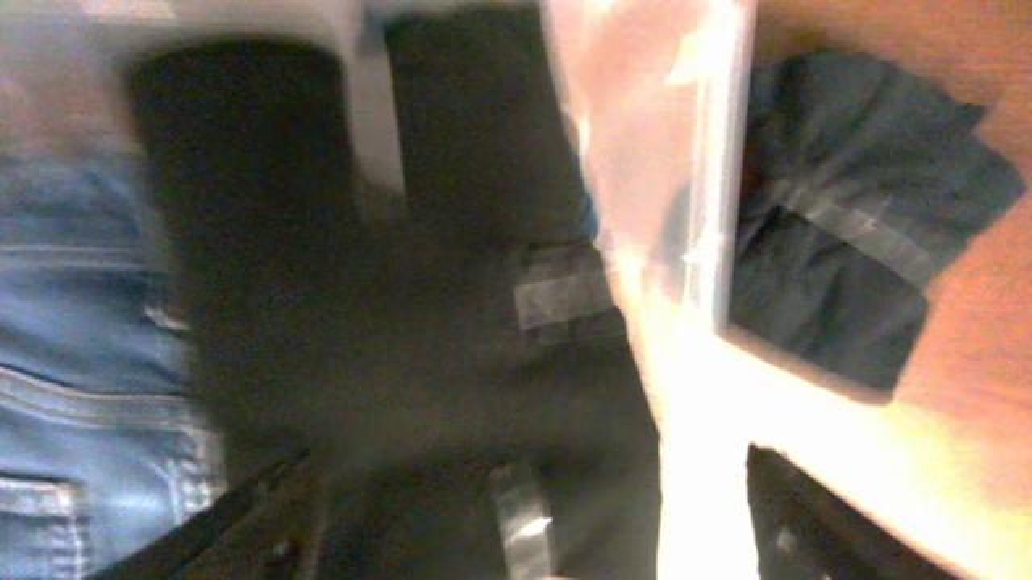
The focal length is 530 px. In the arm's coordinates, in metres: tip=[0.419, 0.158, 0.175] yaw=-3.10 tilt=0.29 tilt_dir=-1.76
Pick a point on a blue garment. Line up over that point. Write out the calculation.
Blue garment: at (108, 442)
Going straight down, the gripper lands at: (499, 391)
Gap right in the picture ≈ -0.123 m
Gap up in the picture ≈ -0.025 m
Picture right, in the arm's axes = (cos(yaw), sin(yaw)) = (cos(-3.10), sin(-3.10)) = (-0.999, -0.042)
Picture up, in the arm's axes = (-sin(yaw), cos(yaw)) = (0.042, -0.999)
Move = gap right * picture right + gap up * picture up = -0.123 * (-0.999, -0.042) + (-0.025) * (0.042, -0.999) = (0.122, 0.030) m
Target = tip + move = (0.419, 0.158) + (0.122, 0.030) = (0.541, 0.188) m
Distance to move = sqrt(0.122^2 + 0.030^2) = 0.126 m
Lined up before the move (within 0.02 m)? 0.126 >= 0.02, so no
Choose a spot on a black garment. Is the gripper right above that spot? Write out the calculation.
Black garment: at (882, 184)
Going straight down, the gripper lands at: (499, 391)
Gap right in the picture ≈ 0.190 m
Gap up in the picture ≈ 0.062 m
Picture right, in the arm's axes = (cos(yaw), sin(yaw)) = (cos(-3.10), sin(-3.10)) = (-0.999, -0.042)
Picture up, in the arm's axes = (-sin(yaw), cos(yaw)) = (0.042, -0.999)
Move = gap right * picture right + gap up * picture up = 0.190 * (-0.999, -0.042) + 0.062 * (0.042, -0.999) = (-0.187, -0.070) m
Target = tip + move = (0.419, 0.158) + (-0.187, -0.070) = (0.232, 0.088) m
Distance to move = sqrt((-0.187)^2 + (-0.070)^2) = 0.200 m
Lined up (within 0.02 m)? 0.200 >= 0.02, so no
